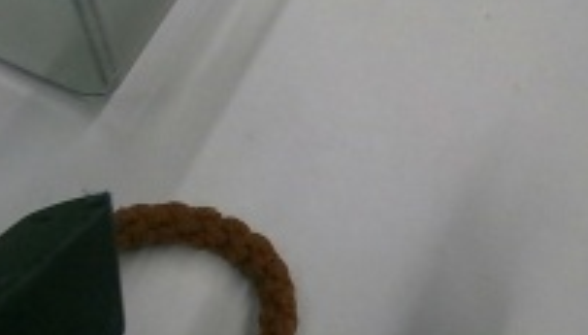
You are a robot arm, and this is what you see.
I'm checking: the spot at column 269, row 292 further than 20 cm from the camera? No
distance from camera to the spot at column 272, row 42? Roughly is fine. 16 cm
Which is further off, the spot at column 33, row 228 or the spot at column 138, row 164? The spot at column 138, row 164
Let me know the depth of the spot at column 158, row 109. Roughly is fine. 15 cm
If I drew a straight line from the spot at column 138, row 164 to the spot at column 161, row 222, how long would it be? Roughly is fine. 2 cm
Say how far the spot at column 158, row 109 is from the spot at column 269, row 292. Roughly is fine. 5 cm
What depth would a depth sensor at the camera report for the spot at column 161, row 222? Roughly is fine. 13 cm
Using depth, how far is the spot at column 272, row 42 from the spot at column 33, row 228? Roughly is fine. 9 cm
